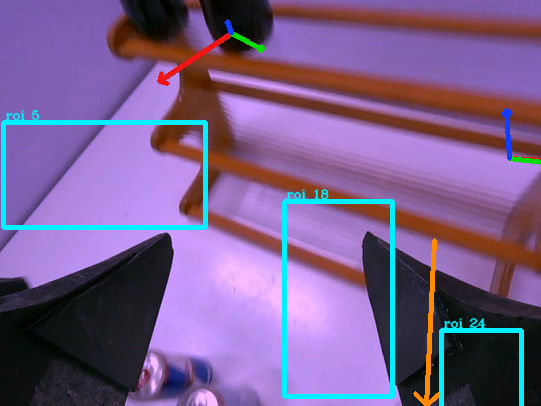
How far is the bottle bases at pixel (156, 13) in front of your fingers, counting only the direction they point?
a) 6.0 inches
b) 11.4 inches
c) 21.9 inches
b
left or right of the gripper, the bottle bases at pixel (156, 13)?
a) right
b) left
b
